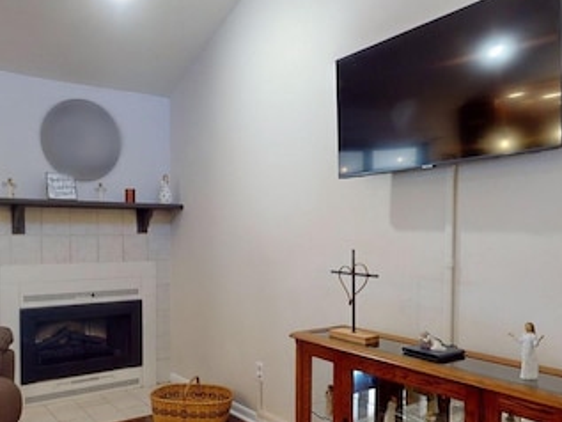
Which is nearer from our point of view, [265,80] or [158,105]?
[265,80]

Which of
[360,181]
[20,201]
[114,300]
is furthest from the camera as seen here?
[114,300]

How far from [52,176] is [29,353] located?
1.18 meters

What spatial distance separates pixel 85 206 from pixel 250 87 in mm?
1289

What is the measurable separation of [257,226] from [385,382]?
1323 millimetres

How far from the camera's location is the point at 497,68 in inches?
70.3

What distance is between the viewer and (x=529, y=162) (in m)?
1.87

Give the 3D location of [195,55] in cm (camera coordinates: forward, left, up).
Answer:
(345, 60, 103)

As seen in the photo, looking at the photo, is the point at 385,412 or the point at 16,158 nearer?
the point at 385,412

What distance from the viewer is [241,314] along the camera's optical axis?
3.00 meters

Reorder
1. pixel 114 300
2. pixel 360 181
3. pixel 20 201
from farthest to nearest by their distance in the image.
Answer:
1. pixel 114 300
2. pixel 20 201
3. pixel 360 181

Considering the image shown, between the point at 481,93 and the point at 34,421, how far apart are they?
2.81 meters

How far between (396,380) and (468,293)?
1.56 feet

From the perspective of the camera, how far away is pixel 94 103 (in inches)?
135

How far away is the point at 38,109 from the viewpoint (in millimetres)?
3173

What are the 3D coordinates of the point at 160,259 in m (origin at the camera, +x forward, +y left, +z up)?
(3.66, 0.93, -0.37)

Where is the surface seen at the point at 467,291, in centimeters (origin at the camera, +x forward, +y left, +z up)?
(200, -68, -32)

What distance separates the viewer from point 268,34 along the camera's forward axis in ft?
9.48

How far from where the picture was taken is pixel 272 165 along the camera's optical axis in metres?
2.82

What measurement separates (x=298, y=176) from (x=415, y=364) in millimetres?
1256

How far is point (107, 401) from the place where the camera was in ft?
10.2

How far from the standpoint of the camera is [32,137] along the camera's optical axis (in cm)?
314
